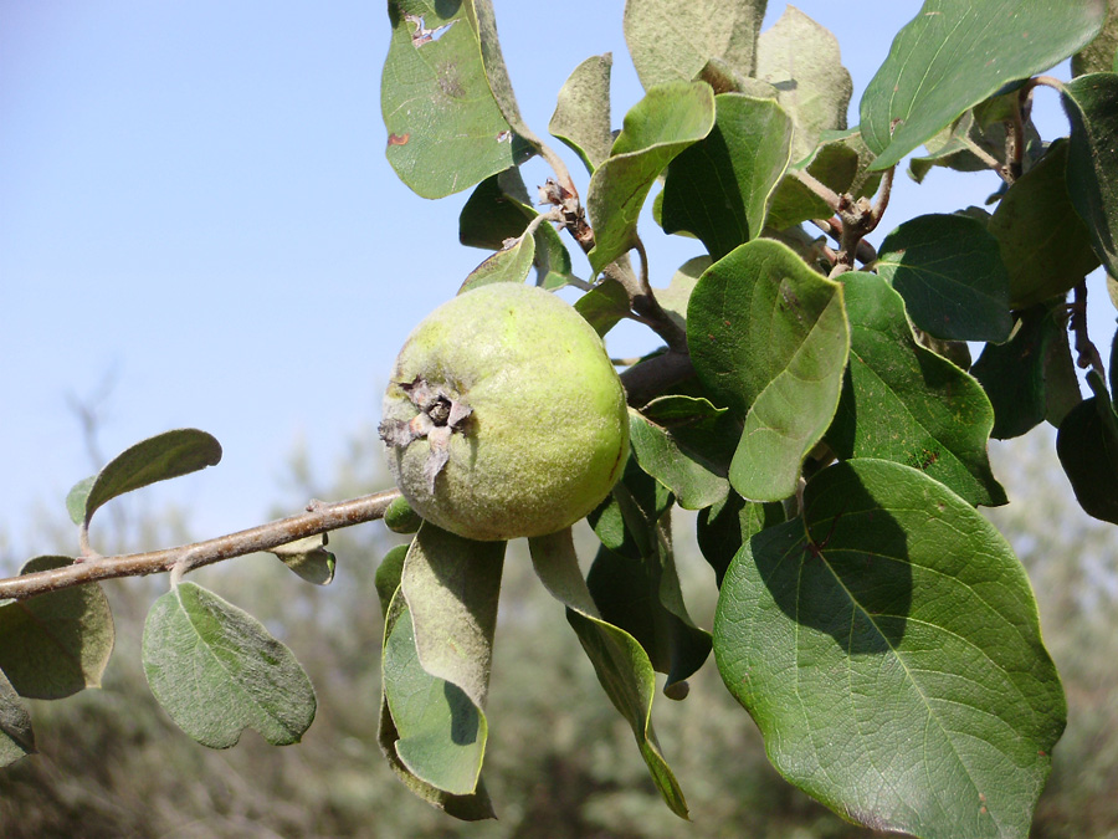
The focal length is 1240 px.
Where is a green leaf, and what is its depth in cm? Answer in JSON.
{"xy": [608, 655], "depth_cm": 31.2}
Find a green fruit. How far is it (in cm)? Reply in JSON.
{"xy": [504, 414], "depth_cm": 28.6}
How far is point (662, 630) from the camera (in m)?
0.374
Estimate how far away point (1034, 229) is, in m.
0.347
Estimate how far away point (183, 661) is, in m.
0.391
